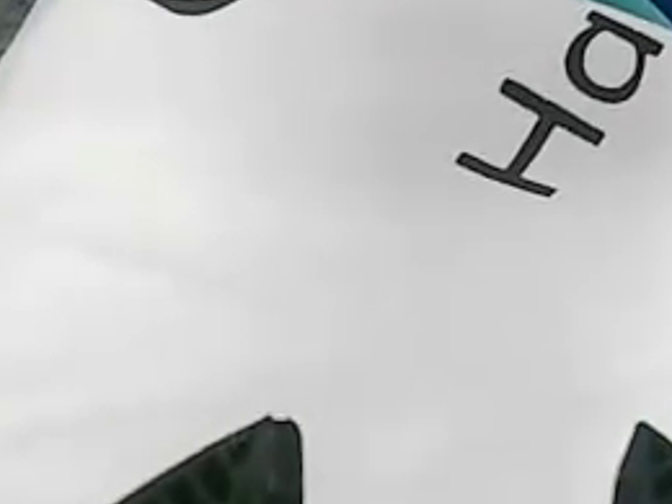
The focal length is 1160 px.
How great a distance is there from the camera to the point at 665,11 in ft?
0.808

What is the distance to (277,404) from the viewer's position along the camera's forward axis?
0.633 feet

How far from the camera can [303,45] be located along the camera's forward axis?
0.192 meters

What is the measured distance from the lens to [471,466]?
0.628 feet

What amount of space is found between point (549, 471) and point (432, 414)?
2.1 centimetres

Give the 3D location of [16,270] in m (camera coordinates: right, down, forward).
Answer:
(-0.054, 0.003, 0.199)

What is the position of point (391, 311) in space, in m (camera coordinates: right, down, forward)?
(0.009, 0.010, 0.190)

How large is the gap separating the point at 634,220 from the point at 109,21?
9.3cm

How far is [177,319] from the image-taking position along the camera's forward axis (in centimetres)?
19.4

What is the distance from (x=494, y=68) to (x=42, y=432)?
97mm

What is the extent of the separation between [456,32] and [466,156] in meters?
0.020

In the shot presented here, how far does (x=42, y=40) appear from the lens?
0.660ft

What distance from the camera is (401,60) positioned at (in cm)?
19.0

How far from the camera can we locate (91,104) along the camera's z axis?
19.6 cm

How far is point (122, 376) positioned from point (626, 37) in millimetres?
99

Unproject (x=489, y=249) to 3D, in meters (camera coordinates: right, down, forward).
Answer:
(0.025, 0.000, 0.189)

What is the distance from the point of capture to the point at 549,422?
190 mm

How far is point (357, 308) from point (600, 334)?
0.131 feet
